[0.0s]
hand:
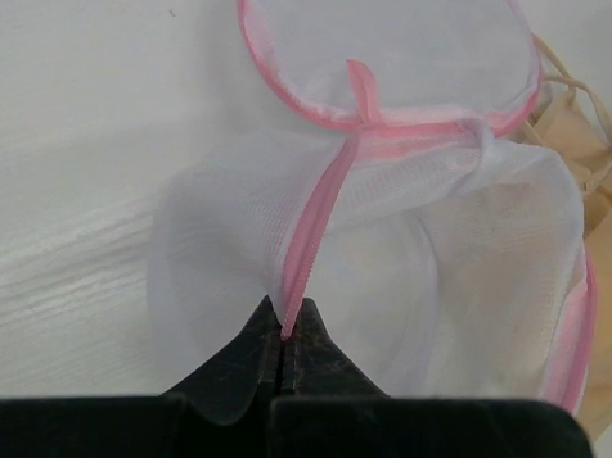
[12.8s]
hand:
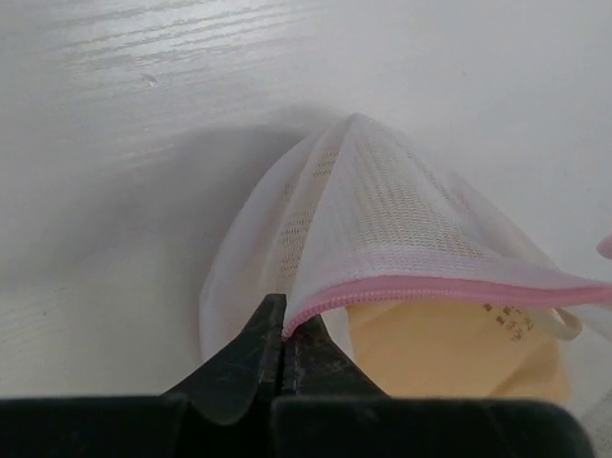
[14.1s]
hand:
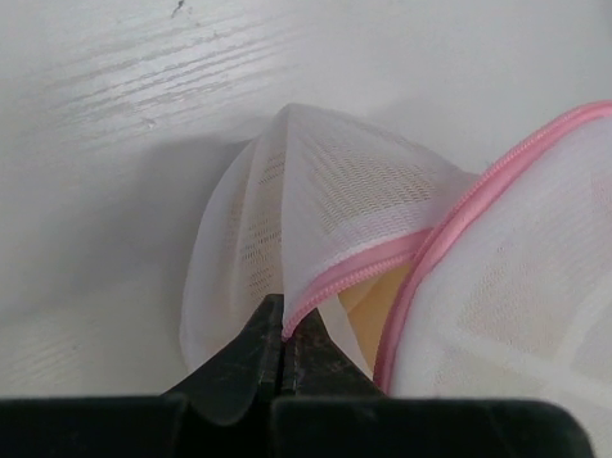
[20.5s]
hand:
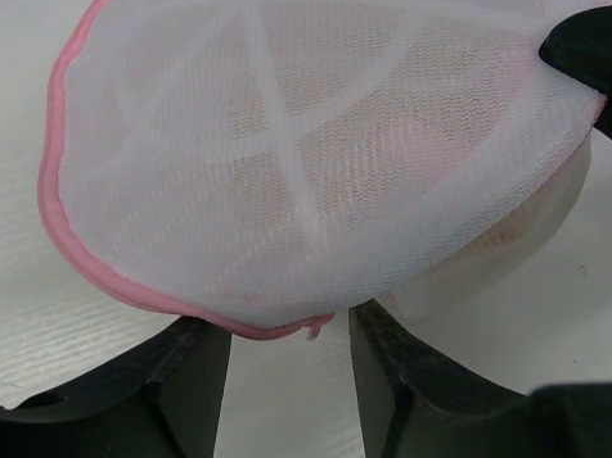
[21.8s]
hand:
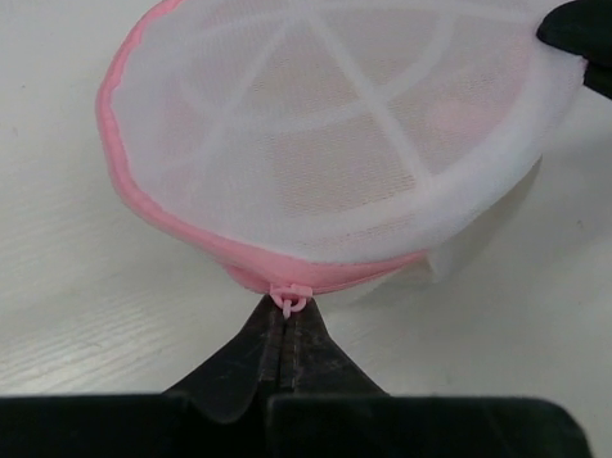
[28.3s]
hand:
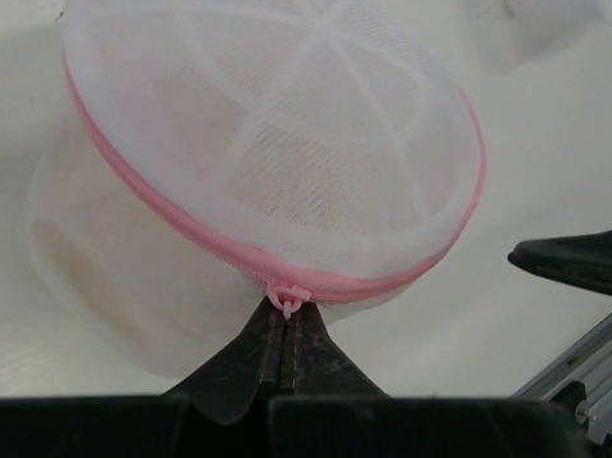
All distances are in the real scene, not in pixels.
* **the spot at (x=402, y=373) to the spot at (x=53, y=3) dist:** 14 inches.
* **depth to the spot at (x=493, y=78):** 18 inches.
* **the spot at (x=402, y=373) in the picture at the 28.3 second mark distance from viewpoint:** 17 inches.
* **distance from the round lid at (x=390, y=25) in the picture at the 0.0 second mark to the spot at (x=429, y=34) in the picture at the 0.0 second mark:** 1 inch.
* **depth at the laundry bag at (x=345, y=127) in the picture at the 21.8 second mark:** 6 inches.
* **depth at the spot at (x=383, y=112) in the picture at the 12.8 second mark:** 10 inches.
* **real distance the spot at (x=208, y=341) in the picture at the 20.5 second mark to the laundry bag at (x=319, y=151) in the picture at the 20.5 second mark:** 2 inches.
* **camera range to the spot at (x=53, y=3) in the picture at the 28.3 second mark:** 10 inches.
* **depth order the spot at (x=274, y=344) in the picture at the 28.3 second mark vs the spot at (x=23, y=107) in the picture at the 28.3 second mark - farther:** The spot at (x=23, y=107) in the picture at the 28.3 second mark.
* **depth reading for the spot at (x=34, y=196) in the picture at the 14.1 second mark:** 7 inches.
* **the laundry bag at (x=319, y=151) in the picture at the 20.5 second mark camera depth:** 4 inches.
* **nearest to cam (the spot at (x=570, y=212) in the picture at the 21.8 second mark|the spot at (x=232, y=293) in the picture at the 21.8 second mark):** The spot at (x=232, y=293) in the picture at the 21.8 second mark.
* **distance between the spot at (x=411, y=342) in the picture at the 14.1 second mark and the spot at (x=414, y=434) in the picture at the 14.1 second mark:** 3 inches.
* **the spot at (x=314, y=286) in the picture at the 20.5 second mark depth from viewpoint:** 4 inches.
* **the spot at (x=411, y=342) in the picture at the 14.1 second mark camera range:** 5 inches.
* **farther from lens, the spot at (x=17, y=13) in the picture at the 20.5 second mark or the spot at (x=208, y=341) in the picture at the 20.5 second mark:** The spot at (x=17, y=13) in the picture at the 20.5 second mark.
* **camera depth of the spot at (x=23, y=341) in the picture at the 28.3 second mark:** 11 inches.
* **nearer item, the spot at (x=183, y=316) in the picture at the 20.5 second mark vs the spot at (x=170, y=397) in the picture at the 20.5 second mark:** The spot at (x=170, y=397) in the picture at the 20.5 second mark.
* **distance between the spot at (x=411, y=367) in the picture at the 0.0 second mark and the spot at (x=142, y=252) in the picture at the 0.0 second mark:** 6 inches.
